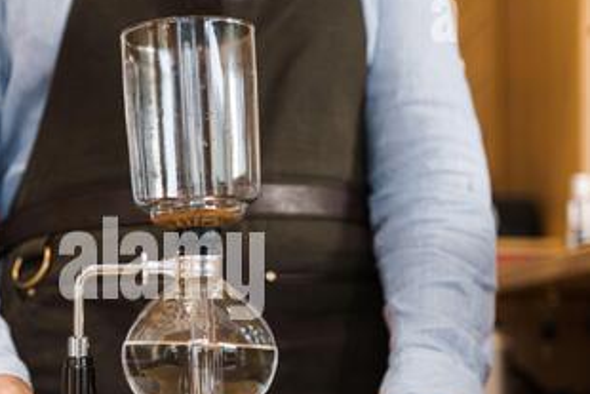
The apron buckle at (35, 276) is how far from the upper glass chamber of siphon at (193, 118)? I need it in m. Answer in a sentence.
Between the upper glass chamber of siphon at (193, 118) and the apron buckle at (35, 276), the distance is 0.42m.
From the spot at (339, 78), how far is the siphon coffee maker at (193, 303)? I need it in m. Answer in a sentence.
The straight-line distance between the spot at (339, 78) and the siphon coffee maker at (193, 303) is 0.43m.
Length of the straight line joining the spot at (46, 261) and the spot at (212, 286)? I need it in m. Answer in a sentence.
Between the spot at (46, 261) and the spot at (212, 286), the distance is 0.37m.
What is the depth value of the upper glass chamber of siphon? I need it in m. Answer in a sentence.
From the lens, the upper glass chamber of siphon is about 1.28m away.
What's the camera depth reading for the apron buckle? I need it in m. Answer in a sentence.
From the viewpoint of this photo, the apron buckle is 1.67m away.
Please report the distance between the lens and the siphon coffee maker. I need it in m. Answer in a sentence.
The camera is separated from the siphon coffee maker by 1.30m.
